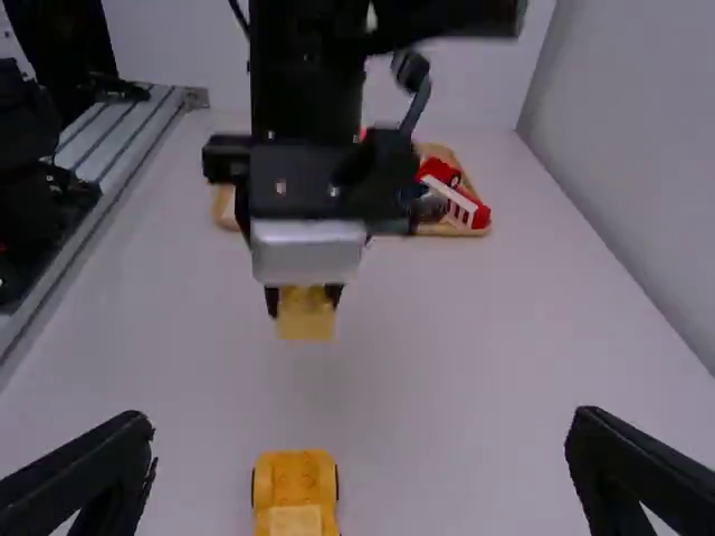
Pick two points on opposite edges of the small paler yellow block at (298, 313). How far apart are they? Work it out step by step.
Actual span: about 3.2 cm
Edges: (278, 313), (334, 313)
Span in pixels = 334 - 278 = 56 px
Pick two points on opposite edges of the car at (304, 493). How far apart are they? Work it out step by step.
Actual span: about 5.7 cm
Edges: (251, 493), (337, 493)
Span in pixels = 337 - 251 = 86 px
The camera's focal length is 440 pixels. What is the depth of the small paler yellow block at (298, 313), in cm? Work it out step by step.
Distance from the camera = focal length * actual span / span in pixels = 440 * 3.2 / 56 = 25.1 cm
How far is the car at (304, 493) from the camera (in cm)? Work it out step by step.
Distance from the camera = focal length * actual span / span in pixels = 440 * 5.7 / 86 = 29.2 cm
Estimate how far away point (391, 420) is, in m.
0.376
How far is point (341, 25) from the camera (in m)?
0.194
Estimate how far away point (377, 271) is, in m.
0.523
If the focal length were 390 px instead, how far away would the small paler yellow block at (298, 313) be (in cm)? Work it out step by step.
Distance from the camera = focal length * actual span / span in pixels = 390 * 3.2 / 56 = 22.3 cm
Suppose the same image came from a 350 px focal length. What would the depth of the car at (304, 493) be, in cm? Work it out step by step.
Distance from the camera = focal length * actual span / span in pixels = 350 * 5.7 / 86 = 23.2 cm
